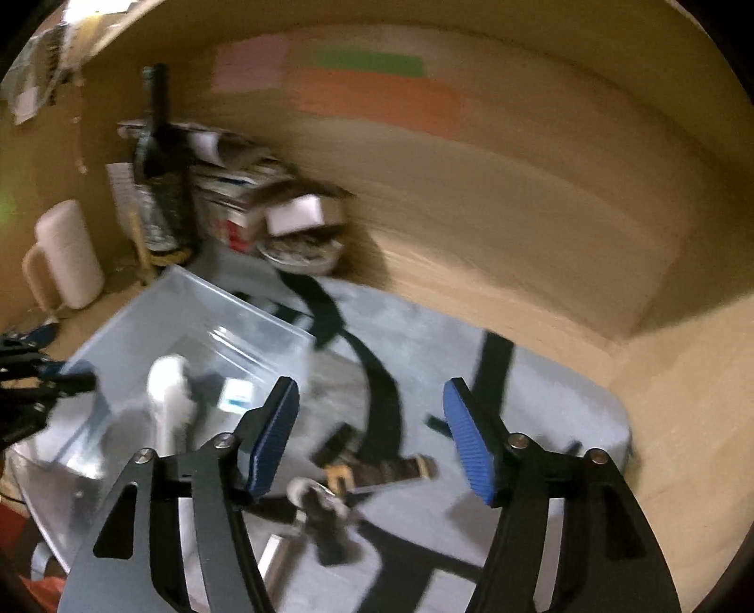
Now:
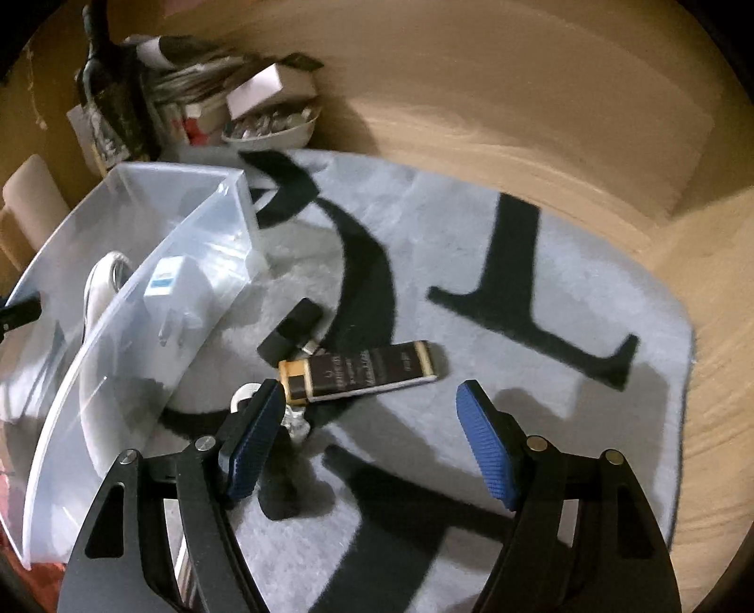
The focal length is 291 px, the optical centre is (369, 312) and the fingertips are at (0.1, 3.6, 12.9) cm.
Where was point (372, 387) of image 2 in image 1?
[389, 483]
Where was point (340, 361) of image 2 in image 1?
[367, 467]
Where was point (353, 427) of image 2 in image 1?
[377, 509]
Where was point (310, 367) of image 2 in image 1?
[348, 471]
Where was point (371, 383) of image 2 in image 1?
[388, 480]
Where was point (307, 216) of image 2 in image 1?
[337, 348]
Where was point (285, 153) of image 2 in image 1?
[317, 280]
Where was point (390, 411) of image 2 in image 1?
[401, 499]
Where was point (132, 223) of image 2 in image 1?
[186, 328]
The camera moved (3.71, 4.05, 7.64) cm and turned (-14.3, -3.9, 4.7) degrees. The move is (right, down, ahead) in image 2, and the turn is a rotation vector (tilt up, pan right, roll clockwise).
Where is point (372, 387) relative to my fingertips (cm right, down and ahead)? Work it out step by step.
Match in image 1: (389, 483)
Lens distortion: too large to triangulate
Depth by eye ≈ 14.1 cm
Right of the camera = (x - centre x) × depth / focal length = (372 - 369) × 14.1 / 291 = 0.1 cm
Down from the camera = (y - centre y) × depth / focal length = (387 - 312) × 14.1 / 291 = 3.6 cm
From the fingertips = (right, down, depth) - fingertips = (0.1, 3.6, 14.1) - (0.1, 3.6, 12.9) = (0.0, 0.0, 1.2) cm
If I closed now, would that point be between the fingertips? maybe
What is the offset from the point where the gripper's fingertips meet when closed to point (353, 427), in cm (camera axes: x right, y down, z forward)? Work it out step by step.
Match in image 1: (377, 509)
Lens distortion: too large to triangulate
Depth by eye ≈ 13.7 cm
Right of the camera ≈ -0.8 cm
Down from the camera ≈ 5.7 cm
From the fingertips = (right, down, depth) - fingertips = (-0.8, 5.7, 13.7) - (0.1, 3.6, 12.9) = (-0.9, 2.1, 0.8) cm
If I closed now, would that point be between the fingertips? no
